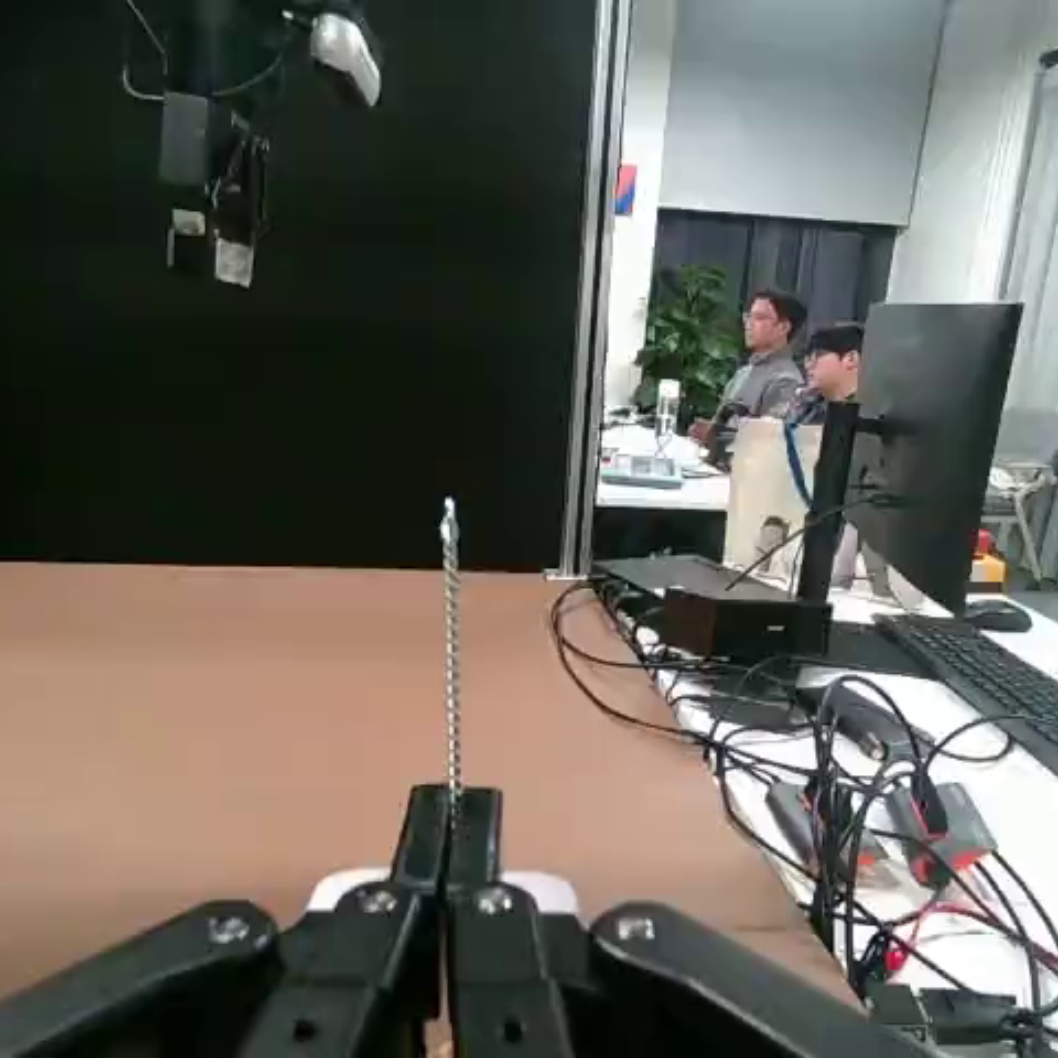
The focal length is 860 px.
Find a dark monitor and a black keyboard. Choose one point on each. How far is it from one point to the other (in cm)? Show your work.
Dark monitor: pixel (937, 362), depth ≈ 96.9 cm
Black keyboard: pixel (1001, 684), depth ≈ 99.1 cm
Gap across the image ≈ 38.2 cm
Depth gap = 99.1 - 96.9 = 2.2 cm
Total distance = √(gap across the image² + depth gap²) = √(38.2² + 2.2²) = 38.3 cm
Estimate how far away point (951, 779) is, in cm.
81.4
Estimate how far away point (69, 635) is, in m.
1.016
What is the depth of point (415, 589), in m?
1.259
